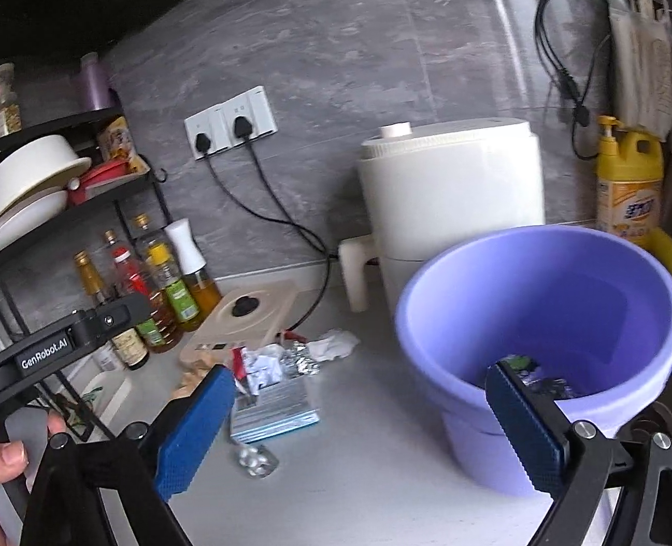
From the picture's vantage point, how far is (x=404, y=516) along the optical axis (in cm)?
20.7

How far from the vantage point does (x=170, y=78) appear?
0.47 meters

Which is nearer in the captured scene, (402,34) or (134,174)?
(402,34)

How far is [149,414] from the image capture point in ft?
1.32

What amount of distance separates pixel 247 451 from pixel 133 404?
0.29 metres

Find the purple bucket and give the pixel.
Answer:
(463, 442)

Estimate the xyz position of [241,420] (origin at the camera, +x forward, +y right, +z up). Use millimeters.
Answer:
(332, -112, -170)

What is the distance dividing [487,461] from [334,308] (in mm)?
383

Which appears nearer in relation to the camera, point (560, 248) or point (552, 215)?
point (560, 248)

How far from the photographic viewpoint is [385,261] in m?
0.35

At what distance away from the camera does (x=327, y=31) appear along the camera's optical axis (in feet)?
1.31

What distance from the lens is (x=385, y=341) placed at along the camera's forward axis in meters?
0.42

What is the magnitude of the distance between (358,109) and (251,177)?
22.5 centimetres

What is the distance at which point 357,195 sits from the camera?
1.729 ft

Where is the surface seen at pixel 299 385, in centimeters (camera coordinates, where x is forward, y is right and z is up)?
(36.2, -4.4, -13.3)

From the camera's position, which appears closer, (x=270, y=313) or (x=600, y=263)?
(x=600, y=263)

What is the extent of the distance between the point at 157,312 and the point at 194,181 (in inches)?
10.40

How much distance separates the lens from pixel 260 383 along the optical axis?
0.37 metres

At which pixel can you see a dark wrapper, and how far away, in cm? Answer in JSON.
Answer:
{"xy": [541, 379], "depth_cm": 21.6}
